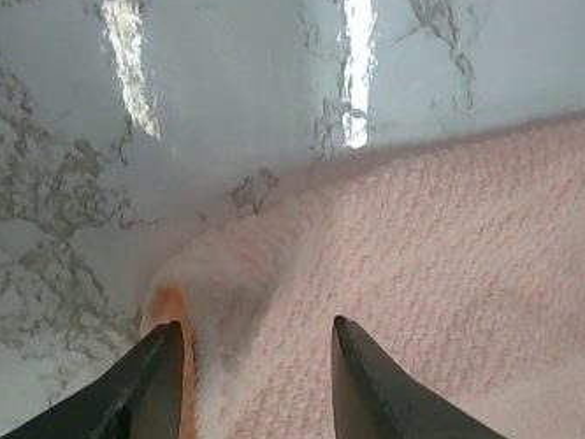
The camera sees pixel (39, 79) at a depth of 125 millimeters.
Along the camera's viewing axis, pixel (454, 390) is 214 millimeters out.
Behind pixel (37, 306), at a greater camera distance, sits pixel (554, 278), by 79 millimeters.
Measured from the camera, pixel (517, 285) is 215 millimeters away.
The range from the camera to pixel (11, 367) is 146 millimeters.
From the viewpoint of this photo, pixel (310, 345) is 177 millimeters away.
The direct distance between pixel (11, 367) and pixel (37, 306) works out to 16 millimeters.
